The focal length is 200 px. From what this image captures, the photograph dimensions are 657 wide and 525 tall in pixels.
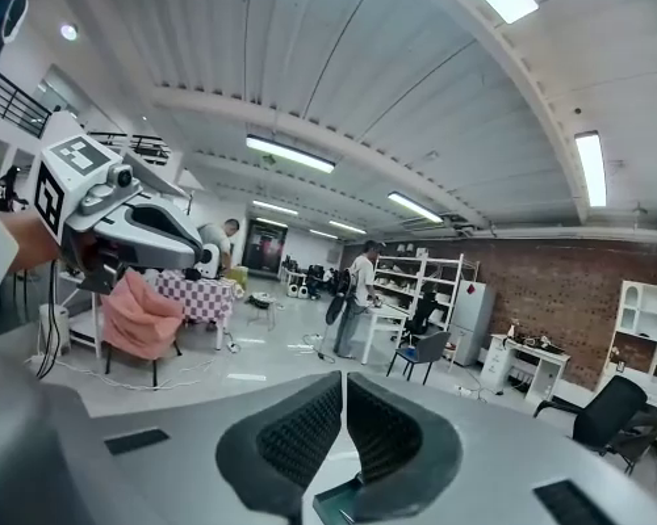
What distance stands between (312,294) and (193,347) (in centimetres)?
468.6

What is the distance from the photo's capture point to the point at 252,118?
2158 mm

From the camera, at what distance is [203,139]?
311.8 centimetres

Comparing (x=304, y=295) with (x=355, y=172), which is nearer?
(x=355, y=172)

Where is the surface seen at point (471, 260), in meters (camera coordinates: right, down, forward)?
(3.230, -0.083, 3.891)

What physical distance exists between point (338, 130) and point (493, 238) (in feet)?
11.625

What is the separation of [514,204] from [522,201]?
0.594 ft

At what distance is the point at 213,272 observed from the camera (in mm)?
2361

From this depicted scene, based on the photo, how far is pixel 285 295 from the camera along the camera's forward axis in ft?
21.065

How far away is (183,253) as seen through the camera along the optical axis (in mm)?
161

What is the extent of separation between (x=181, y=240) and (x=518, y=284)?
449.8 centimetres

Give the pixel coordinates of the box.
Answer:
[334, 509]

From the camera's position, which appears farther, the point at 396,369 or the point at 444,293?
the point at 444,293

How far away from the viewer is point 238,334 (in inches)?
110.18

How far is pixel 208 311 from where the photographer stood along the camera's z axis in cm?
208.9

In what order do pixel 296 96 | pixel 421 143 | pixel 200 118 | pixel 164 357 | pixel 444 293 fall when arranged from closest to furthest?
pixel 164 357 → pixel 296 96 → pixel 421 143 → pixel 200 118 → pixel 444 293

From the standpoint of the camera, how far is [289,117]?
2.261 m

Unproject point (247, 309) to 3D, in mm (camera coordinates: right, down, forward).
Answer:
(-1787, 1008, 4171)
